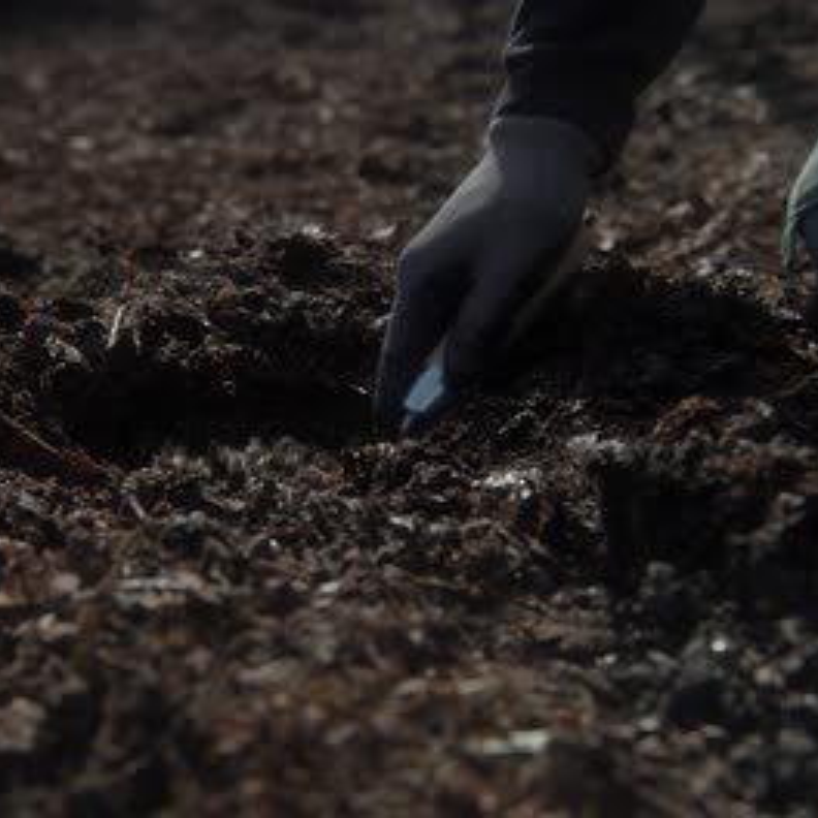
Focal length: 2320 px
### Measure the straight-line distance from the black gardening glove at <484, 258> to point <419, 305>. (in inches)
~1.7 inches.

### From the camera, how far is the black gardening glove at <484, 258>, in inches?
~46.4 inches.

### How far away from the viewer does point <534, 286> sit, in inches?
~46.9 inches.

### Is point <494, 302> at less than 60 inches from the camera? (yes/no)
Yes.

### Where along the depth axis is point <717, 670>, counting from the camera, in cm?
~94.5 centimeters.

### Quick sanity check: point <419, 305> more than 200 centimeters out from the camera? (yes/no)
No.

